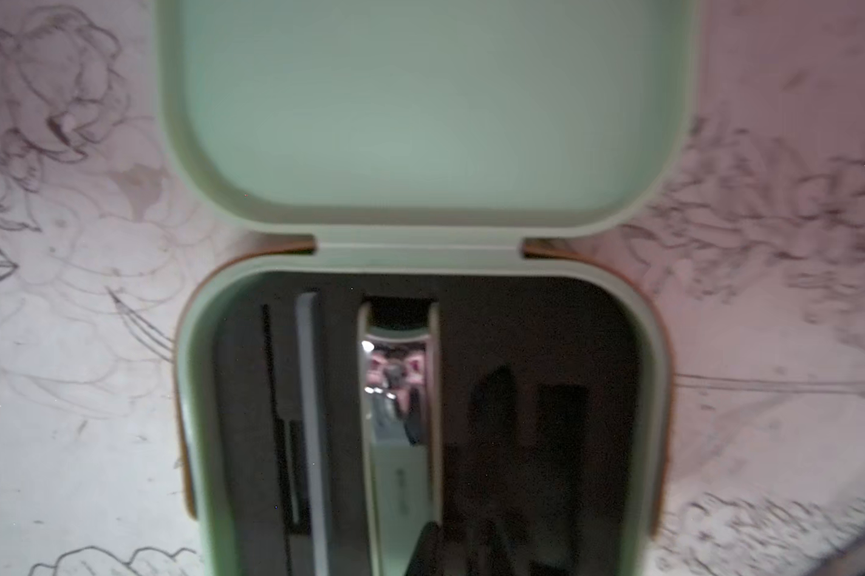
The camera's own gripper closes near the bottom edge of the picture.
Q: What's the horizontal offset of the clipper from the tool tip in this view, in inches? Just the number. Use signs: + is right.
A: -0.6
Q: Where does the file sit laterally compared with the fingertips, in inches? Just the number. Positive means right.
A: -1.4
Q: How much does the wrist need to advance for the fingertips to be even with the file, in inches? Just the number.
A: 0.4
